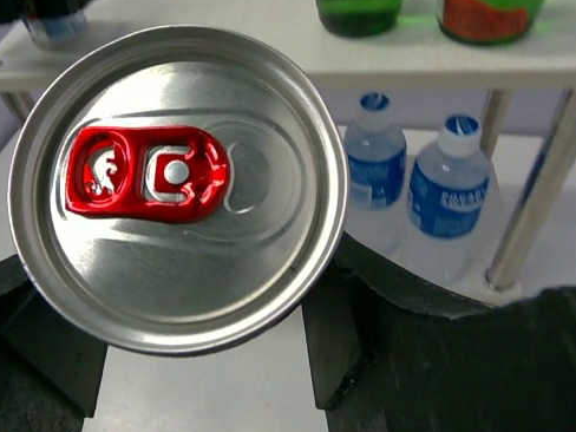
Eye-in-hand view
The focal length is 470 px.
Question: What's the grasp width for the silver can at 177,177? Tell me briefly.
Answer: Approximately 5.5 cm.

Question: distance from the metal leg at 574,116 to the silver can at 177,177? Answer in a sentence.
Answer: They're about 34.8 cm apart.

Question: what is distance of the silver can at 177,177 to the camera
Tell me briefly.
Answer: Maybe 7.4 cm.

